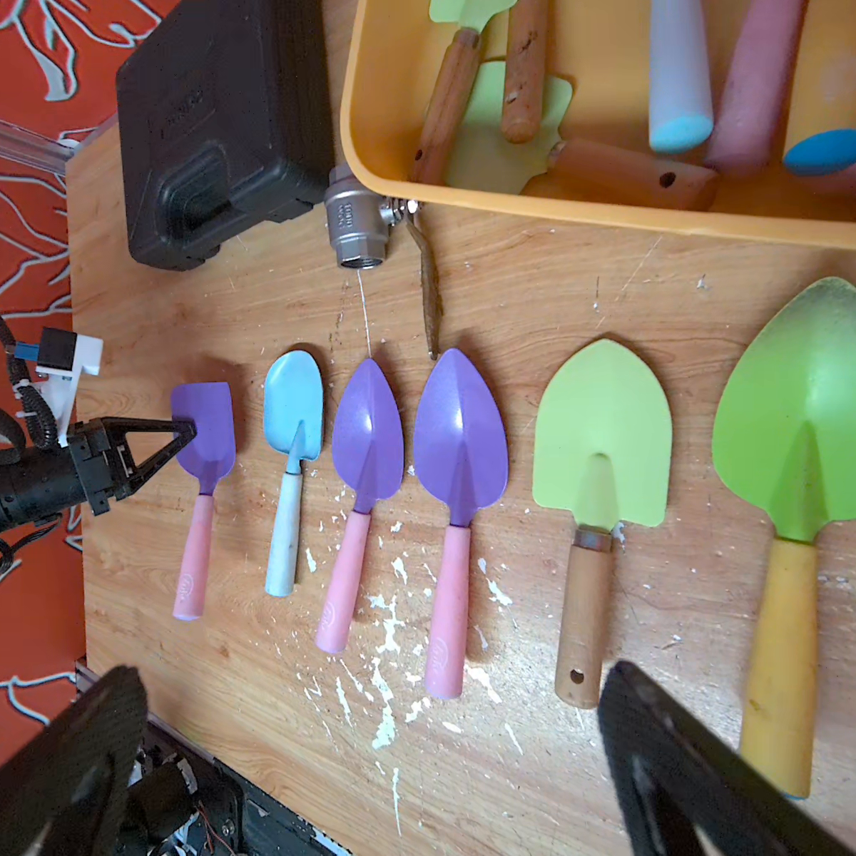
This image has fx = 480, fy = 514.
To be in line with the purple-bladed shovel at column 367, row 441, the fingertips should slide 0.3 in left.
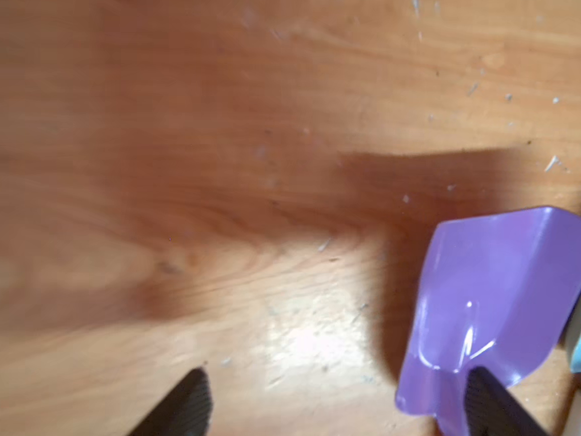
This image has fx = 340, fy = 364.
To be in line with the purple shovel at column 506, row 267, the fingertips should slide 2.5 in right.
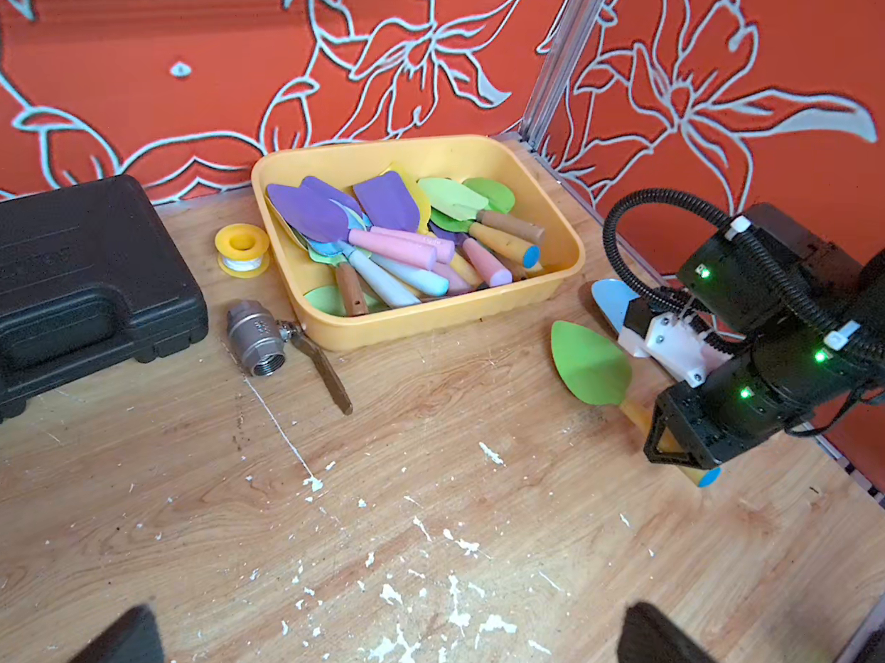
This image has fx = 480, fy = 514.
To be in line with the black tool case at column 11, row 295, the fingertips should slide 12.3 in left.
